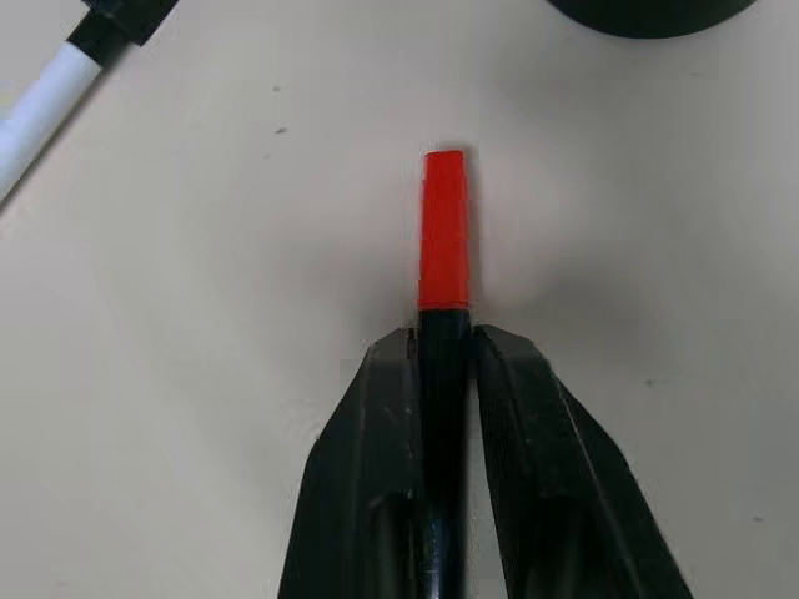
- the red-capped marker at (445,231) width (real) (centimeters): 1.0
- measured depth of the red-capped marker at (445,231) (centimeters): 10.3
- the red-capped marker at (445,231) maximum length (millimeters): 35
